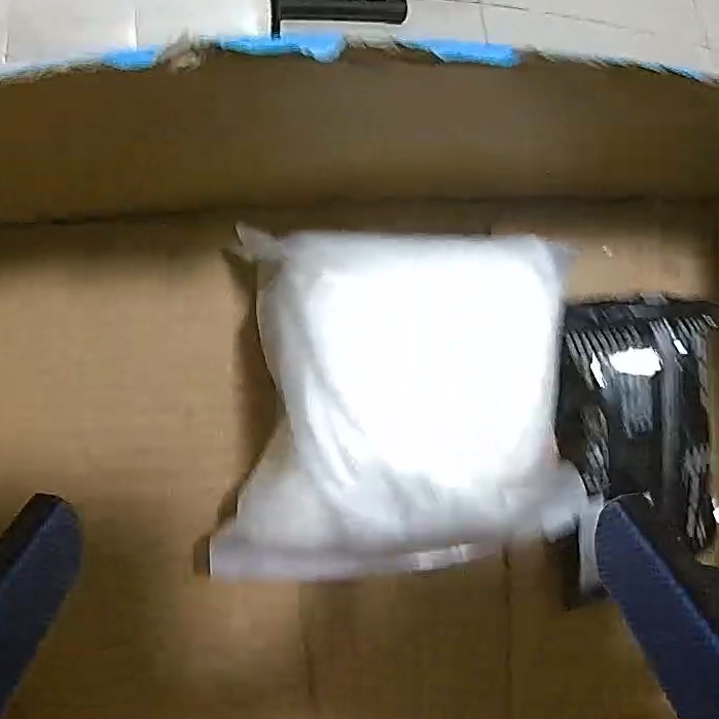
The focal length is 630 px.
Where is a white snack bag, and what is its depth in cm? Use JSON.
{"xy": [414, 355], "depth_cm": 17.8}
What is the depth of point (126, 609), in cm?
20.7
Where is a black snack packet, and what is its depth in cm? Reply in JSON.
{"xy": [631, 425], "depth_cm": 21.5}
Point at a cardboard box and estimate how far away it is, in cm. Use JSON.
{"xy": [13, 304], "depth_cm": 21.3}
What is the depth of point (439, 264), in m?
0.187
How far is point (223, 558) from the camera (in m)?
0.192
